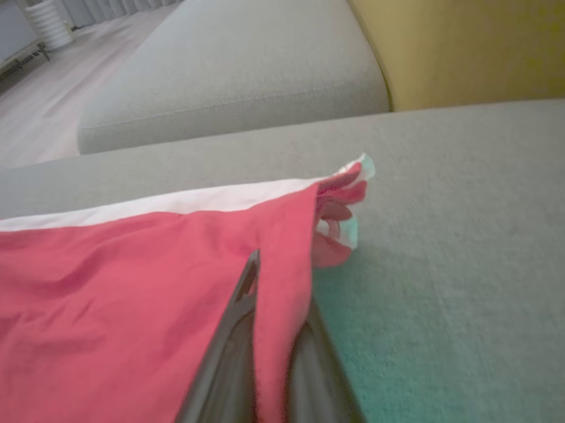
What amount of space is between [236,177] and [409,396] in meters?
0.19

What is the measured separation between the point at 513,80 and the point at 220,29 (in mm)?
524

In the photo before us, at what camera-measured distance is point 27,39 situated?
2.30 metres

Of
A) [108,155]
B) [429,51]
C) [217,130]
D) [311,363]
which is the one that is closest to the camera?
[311,363]

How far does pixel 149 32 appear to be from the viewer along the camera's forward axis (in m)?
2.38

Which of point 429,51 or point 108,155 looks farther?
point 429,51

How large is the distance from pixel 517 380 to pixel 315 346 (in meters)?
0.12

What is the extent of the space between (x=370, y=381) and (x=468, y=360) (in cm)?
4.5

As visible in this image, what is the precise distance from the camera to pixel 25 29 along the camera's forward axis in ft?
7.52

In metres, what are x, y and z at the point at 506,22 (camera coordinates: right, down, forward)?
(0.235, -0.199, 0.317)

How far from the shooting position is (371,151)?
0.806 feet

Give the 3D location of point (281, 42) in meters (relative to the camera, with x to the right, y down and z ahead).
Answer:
(-0.002, -0.294, 0.524)

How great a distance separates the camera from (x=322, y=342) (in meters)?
0.06

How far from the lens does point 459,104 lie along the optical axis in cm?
38.8

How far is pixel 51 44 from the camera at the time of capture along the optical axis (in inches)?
103.09

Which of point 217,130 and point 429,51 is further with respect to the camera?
point 217,130

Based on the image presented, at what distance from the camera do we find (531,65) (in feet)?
1.11

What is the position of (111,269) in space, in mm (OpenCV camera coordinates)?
(-97, 33, 158)

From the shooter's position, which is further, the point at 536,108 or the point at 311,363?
the point at 536,108

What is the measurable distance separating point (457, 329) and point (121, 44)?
113.46 inches

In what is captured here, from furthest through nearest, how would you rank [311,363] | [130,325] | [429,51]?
[429,51] → [130,325] → [311,363]

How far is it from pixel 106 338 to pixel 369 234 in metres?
0.15

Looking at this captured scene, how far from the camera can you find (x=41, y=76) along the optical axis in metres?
2.16
